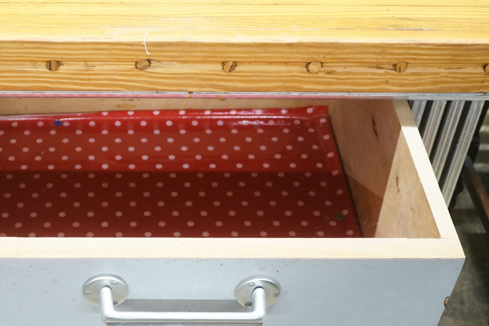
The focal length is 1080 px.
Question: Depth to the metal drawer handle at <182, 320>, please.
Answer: About 44.4 inches from the camera.

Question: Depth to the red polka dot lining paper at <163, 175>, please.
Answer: About 59.6 inches from the camera.

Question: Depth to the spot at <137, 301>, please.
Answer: About 45.1 inches from the camera.

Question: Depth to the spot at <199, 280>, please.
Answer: About 44.2 inches from the camera.

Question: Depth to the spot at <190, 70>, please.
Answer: About 47.9 inches from the camera.

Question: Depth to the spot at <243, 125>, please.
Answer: About 61.8 inches from the camera.

